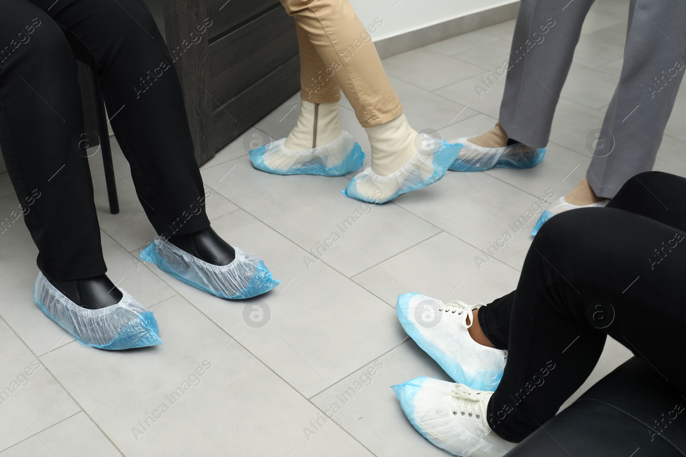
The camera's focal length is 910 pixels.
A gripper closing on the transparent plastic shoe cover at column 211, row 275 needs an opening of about 0.10 m.
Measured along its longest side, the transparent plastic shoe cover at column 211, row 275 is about 0.28 m.
